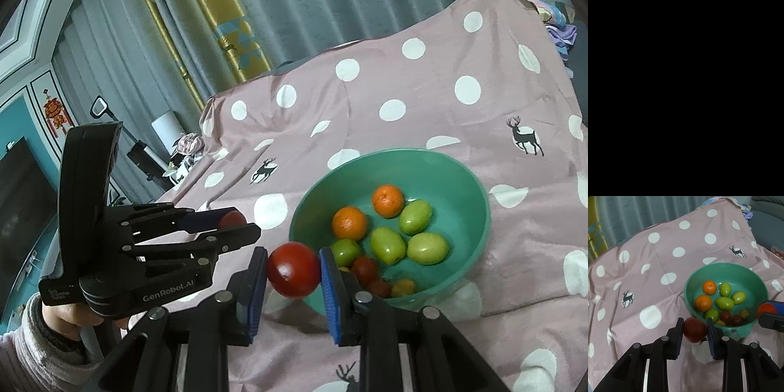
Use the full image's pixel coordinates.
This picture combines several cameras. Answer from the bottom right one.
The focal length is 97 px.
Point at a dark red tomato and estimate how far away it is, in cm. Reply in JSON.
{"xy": [695, 329], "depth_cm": 10.0}
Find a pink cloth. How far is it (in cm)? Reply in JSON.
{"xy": [664, 258], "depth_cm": 46.5}
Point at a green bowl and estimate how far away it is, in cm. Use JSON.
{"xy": [757, 280], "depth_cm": 22.4}
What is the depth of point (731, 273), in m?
0.286
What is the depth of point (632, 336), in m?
0.230
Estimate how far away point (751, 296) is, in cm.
25.6
